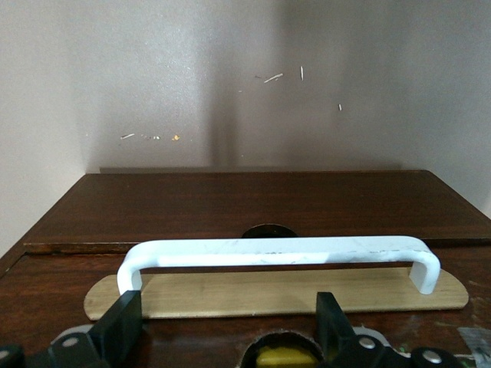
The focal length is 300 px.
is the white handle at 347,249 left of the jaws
No

